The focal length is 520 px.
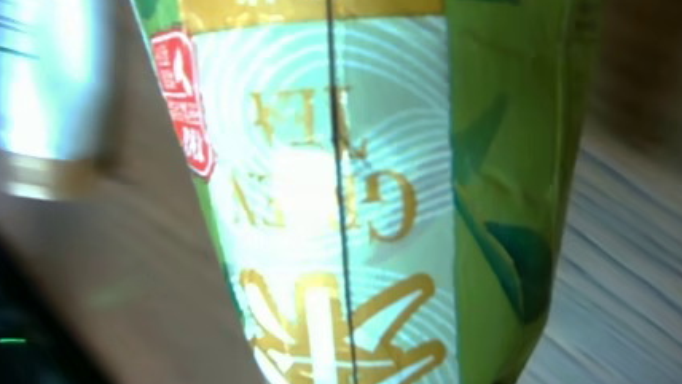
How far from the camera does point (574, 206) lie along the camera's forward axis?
14.9 centimetres

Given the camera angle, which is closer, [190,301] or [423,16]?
[423,16]

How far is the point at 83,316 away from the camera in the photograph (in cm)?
43.7

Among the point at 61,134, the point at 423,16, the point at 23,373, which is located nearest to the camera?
the point at 423,16

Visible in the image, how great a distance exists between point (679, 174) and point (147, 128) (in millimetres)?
258

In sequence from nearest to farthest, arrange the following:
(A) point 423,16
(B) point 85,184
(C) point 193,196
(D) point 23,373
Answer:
(A) point 423,16 < (C) point 193,196 < (B) point 85,184 < (D) point 23,373

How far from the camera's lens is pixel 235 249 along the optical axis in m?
0.063

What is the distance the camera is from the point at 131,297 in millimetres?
368

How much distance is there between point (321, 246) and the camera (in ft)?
0.188

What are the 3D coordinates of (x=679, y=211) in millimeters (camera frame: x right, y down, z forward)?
(91, 5, 130)

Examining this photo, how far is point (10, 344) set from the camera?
1.463 ft

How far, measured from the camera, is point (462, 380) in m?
0.060

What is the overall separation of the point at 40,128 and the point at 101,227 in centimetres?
8.7

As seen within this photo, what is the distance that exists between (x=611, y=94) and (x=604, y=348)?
0.079 meters

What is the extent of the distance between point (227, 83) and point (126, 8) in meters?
0.255

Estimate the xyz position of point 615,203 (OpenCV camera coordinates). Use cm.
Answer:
(7.9, 0.3, 14.1)

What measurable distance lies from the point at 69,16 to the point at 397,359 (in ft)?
0.947

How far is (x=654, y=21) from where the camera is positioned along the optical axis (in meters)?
0.122

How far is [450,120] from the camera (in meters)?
0.053

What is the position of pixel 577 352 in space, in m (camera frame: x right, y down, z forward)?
(0.076, 0.052, 0.162)

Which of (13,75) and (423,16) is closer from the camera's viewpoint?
(423,16)

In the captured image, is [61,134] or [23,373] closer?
[61,134]

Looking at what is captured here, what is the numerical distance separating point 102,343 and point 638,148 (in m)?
0.414
